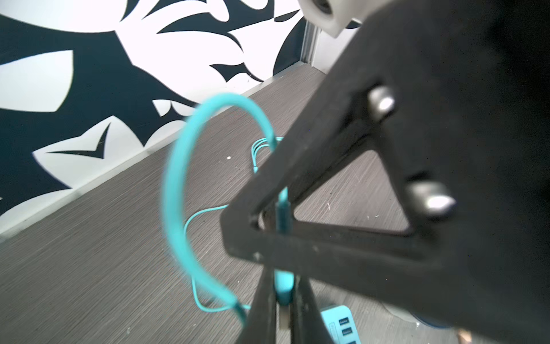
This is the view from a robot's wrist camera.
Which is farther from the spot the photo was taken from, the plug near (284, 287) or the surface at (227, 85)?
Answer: The surface at (227, 85)
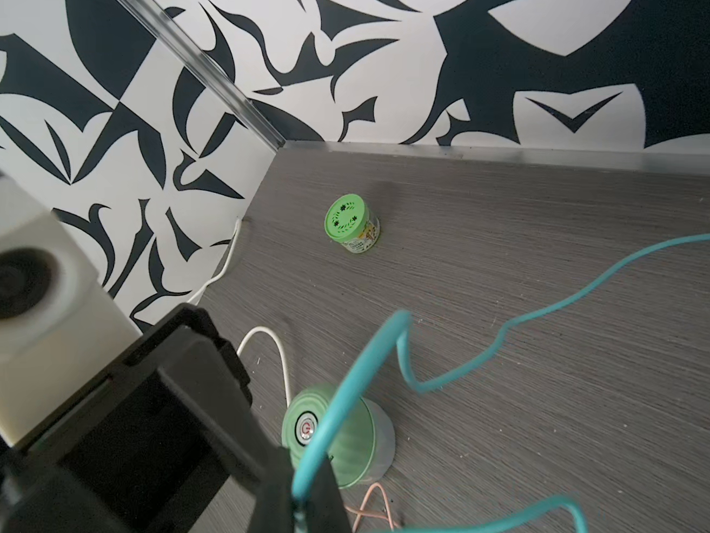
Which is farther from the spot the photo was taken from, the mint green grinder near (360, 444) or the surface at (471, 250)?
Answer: The surface at (471, 250)
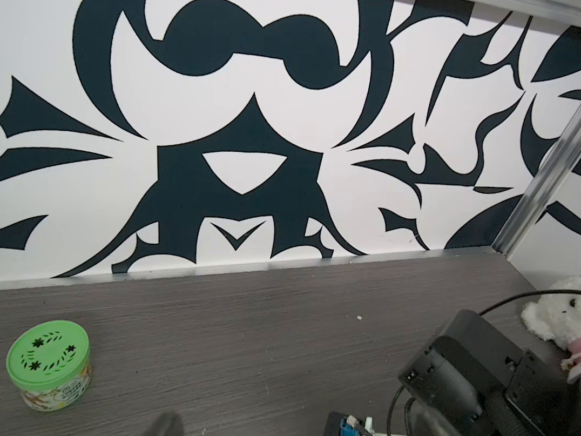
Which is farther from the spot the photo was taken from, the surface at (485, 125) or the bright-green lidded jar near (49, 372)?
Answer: The surface at (485, 125)
